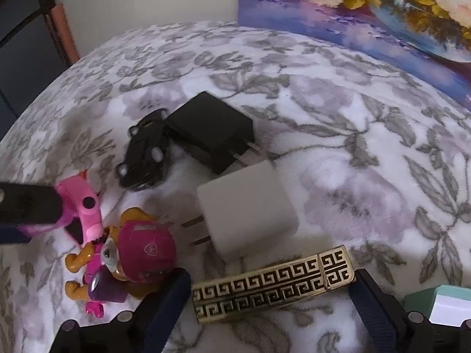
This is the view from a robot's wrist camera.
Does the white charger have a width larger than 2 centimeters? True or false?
True
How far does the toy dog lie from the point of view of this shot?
8.5 centimeters
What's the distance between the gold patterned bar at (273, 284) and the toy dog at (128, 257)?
6.8 centimeters
